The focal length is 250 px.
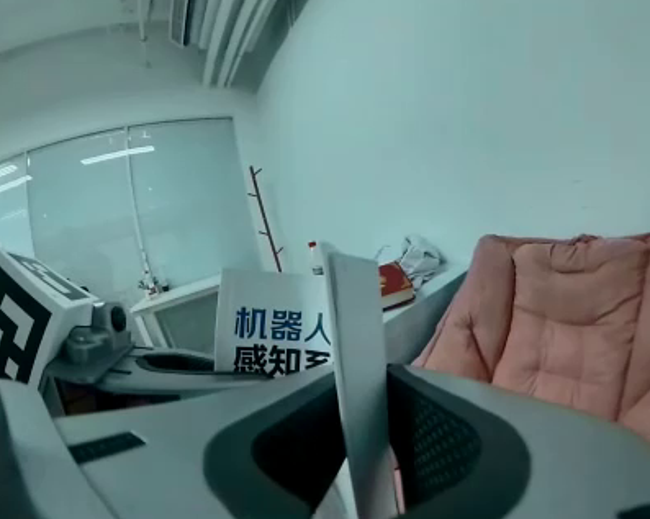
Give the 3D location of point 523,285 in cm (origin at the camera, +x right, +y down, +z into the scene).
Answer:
(51.5, 7.7, 52.1)

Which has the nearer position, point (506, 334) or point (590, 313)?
point (590, 313)

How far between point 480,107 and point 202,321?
255.4 centimetres

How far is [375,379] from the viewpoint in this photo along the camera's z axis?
0.308ft

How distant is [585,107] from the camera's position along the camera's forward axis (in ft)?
1.20

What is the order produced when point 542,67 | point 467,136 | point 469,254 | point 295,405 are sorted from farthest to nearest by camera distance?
point 469,254, point 467,136, point 542,67, point 295,405

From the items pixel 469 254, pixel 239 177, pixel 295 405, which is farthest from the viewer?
pixel 239 177

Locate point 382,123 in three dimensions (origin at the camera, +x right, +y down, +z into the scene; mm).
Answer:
(253, -651, 1063)

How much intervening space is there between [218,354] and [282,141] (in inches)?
88.38

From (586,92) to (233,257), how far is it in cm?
273.0

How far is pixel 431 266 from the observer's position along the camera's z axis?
2.606ft

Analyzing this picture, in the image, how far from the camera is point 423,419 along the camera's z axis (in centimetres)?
7.5

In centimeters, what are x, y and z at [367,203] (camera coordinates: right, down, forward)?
(22.5, -30.3, 130.9)

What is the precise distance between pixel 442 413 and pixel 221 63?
3063 millimetres

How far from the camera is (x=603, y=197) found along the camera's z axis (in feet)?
1.29

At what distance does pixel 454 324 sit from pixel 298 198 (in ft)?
5.61

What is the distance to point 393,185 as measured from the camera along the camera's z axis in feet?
3.63

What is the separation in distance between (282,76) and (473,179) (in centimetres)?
195.1

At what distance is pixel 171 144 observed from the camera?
2210 millimetres

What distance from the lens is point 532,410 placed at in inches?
2.06

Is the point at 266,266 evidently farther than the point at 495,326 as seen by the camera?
Yes

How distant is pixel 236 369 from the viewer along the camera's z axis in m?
0.16

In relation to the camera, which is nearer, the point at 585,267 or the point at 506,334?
the point at 585,267
